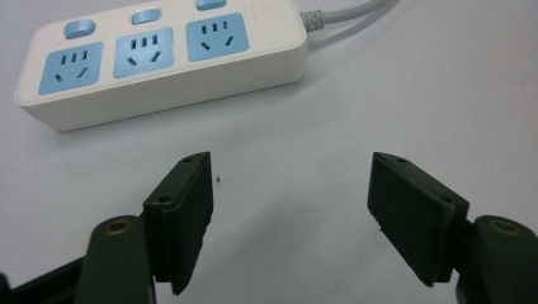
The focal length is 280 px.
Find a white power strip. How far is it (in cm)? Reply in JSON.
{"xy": [154, 56], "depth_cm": 15.4}
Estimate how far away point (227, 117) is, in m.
0.172
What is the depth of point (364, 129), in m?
0.161
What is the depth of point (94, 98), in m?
0.150
